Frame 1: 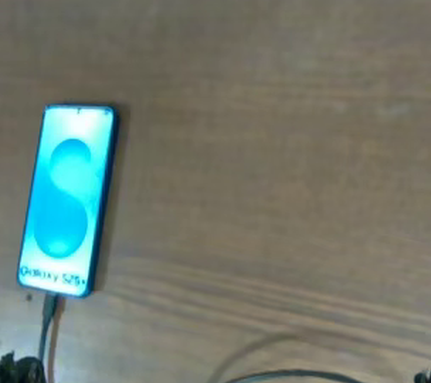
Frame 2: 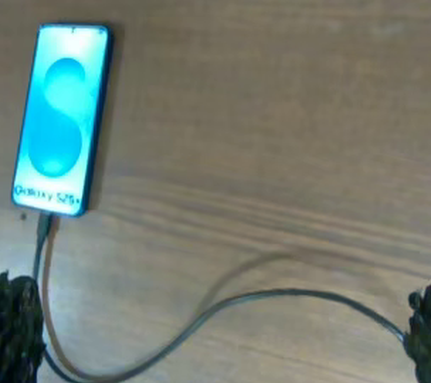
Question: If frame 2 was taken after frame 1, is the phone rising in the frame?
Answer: yes

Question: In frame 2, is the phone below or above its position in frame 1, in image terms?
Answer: above

